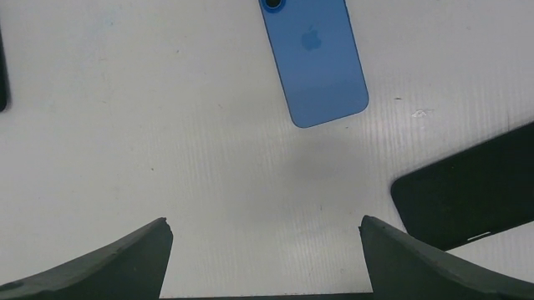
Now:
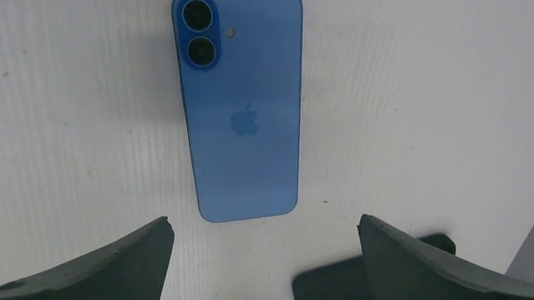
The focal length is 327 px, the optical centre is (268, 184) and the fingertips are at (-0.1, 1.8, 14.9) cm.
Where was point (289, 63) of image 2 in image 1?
out of view
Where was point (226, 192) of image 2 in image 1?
[309, 100]
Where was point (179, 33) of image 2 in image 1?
out of view
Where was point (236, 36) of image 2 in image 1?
out of view
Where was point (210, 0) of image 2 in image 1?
out of view
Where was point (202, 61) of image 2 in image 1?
[274, 4]
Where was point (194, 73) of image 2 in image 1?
[271, 15]
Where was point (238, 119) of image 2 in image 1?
[305, 38]
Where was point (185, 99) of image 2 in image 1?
[269, 34]
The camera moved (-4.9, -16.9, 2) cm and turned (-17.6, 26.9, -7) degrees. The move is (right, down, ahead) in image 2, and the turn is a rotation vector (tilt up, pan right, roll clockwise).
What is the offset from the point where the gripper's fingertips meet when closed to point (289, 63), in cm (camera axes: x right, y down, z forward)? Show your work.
In image 1: out of view, so can't triangulate
Depth ≈ 19.1 cm
Right of the camera = (x − centre x) × depth ÷ focal length = (289 − 268) × 19.1 ÷ 327 = 1.2 cm
Down from the camera = (y − centre y) × depth ÷ focal length = (63 − 184) × 19.1 ÷ 327 = -7.1 cm
From the fingertips = (right, down, depth) − fingertips = (1.2, -7.1, 19.1) − (-0.1, 1.8, 14.9) = (1.3, -8.9, 4.2) cm
If I closed now, would that point be between the fingertips? no
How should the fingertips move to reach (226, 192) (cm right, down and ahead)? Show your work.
In image 1: (309, 100)
Lens distortion: small
With the camera's turn undone = (309, 100) rotated by (17.6, -26.9, 7) degrees = (164, -33)
Shift in y = -33 − 192 = -225 px
Pixels from centre = -33 − 184 = -217 px
Depth = (focal length × move down − pixels from centre × move ahead) ÷ shift = (327 × (-16.9) − (-217) × 2) ÷ (-225) = (-5526.3 − (-434)) ÷ (-225) = -5092.3 ÷ (-225) = 22.6 cm
Right of the camera = (x − centre x) × depth ÷ focal length = (226 − 268) × 22.6 ÷ 327 = -2.9 cm
Down from the camera = (y − centre y) × depth ÷ focal length = (192 − 184) × 22.6 ÷ 327 = 0.6 cm
From the fingertips = (right, down, depth) − fingertips = (-2.9, 0.6, 22.6) − (-0.1, 1.8, 14.9) = (-2.8, -1.2, 7.7) cm
If I closed now, would that point be between the fingertips? no
